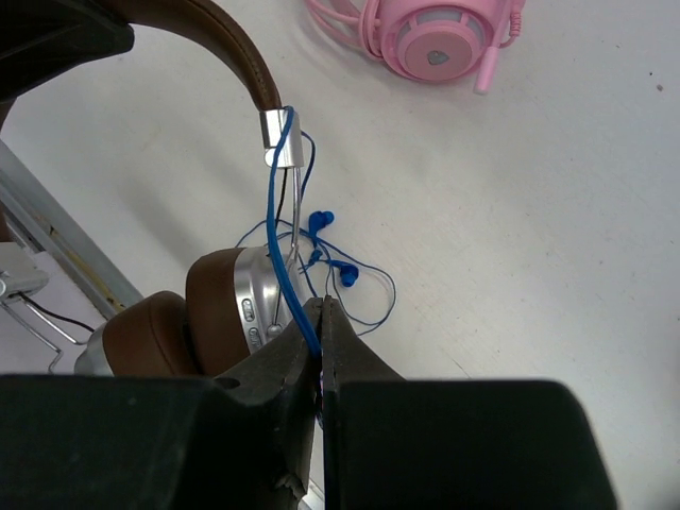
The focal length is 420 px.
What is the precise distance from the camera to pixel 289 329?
0.11 metres

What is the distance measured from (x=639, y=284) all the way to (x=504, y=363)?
14.3cm

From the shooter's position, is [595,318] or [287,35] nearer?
[595,318]

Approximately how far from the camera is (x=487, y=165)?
15.02 inches

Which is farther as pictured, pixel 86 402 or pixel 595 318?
pixel 595 318

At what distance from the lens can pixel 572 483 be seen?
0.03 meters

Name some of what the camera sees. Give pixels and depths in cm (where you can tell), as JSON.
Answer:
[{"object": "thin blue cord", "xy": [272, 219]}, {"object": "silver headband bracket", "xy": [292, 152], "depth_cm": 18.6}]

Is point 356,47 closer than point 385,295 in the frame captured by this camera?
No

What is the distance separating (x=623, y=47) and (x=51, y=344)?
1.948 ft

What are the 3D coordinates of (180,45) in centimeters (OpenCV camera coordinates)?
(-15.4, -20.7, 39.6)

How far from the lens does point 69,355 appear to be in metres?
0.36

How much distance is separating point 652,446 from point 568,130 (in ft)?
0.94

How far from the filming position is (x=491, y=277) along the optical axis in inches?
14.52

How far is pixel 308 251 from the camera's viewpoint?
1.219 ft

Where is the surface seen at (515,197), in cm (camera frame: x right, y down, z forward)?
(16.0, -5.9, 37.8)

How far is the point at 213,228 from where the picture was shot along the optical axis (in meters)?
0.37

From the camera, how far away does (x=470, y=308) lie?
0.36 m

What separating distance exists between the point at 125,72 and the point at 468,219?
350 millimetres
